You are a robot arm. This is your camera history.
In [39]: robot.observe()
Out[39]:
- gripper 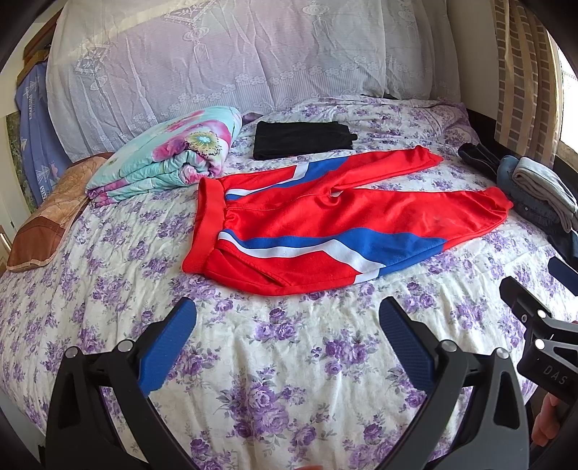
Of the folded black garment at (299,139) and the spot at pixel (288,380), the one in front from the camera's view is the spot at pixel (288,380).
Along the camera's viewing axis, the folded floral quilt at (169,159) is 442 mm out.
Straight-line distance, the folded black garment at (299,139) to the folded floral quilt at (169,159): 354 mm.
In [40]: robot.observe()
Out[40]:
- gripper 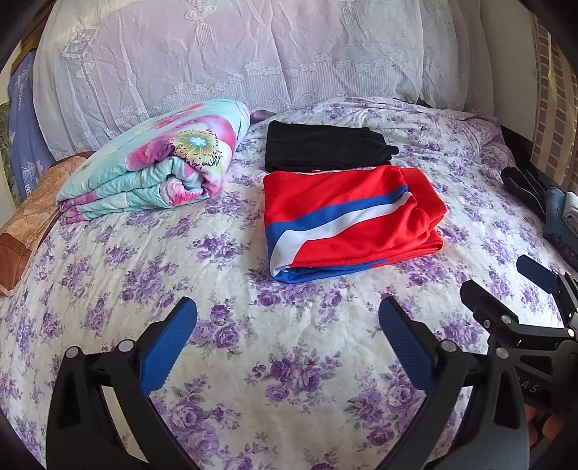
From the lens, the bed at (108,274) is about 216 mm away.
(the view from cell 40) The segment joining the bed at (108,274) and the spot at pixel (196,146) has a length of 221 mm.
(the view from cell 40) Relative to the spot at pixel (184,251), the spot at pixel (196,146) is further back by 60 mm.
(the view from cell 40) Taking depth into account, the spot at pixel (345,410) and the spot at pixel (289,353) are 65 mm apart.
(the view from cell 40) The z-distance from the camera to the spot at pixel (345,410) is 120 mm.
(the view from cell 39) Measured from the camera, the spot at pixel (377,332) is 192 mm away.
